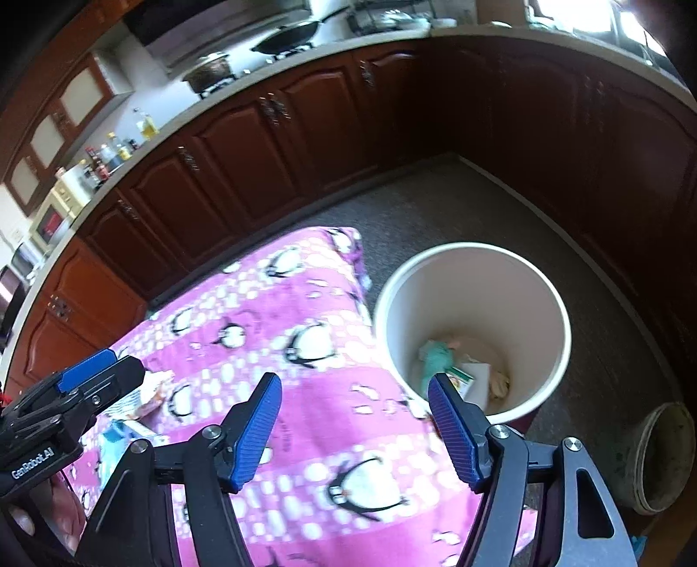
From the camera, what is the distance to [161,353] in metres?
0.342

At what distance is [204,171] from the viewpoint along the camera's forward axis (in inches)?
37.50

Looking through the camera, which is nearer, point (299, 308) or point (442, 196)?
point (299, 308)

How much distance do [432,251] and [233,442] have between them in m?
0.379

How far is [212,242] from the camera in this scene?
1.238m

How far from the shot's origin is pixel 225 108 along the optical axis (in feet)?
2.552

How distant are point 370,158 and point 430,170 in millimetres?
359

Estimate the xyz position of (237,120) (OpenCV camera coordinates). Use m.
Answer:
(-0.472, -0.788, 0.837)

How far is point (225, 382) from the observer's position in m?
0.276

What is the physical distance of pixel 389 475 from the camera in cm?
16.8

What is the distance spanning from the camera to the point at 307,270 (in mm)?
329

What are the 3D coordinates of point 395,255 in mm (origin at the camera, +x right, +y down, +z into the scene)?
(176, -216, 1039)

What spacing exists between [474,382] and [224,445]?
0.481 m

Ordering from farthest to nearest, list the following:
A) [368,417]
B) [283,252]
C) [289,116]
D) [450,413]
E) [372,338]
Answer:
[289,116]
[283,252]
[372,338]
[368,417]
[450,413]

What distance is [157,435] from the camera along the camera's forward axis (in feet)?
0.814

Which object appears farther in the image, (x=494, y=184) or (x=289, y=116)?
(x=494, y=184)

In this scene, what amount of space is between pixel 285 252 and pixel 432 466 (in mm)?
316

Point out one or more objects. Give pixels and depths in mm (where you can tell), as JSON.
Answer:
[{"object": "small carton", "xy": [475, 384], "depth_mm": 454}, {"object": "teal scrap", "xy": [436, 358], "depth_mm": 492}, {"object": "blue-white packet", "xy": [118, 436]}, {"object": "white bin", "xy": [471, 288], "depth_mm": 437}, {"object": "wrapper", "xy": [150, 393], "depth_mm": 251}]
